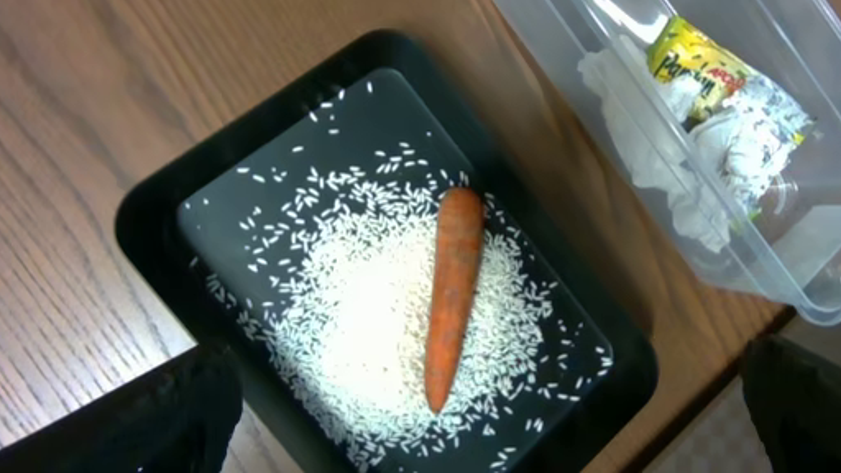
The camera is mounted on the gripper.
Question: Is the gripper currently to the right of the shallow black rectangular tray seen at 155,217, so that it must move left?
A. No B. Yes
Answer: B. Yes

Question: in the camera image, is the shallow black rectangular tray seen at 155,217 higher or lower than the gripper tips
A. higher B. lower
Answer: A. higher

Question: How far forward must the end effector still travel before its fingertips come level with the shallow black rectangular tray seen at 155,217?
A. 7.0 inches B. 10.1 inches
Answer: A. 7.0 inches

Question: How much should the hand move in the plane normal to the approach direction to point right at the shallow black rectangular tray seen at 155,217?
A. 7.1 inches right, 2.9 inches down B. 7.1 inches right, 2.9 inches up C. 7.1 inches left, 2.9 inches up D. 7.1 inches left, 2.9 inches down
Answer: D. 7.1 inches left, 2.9 inches down

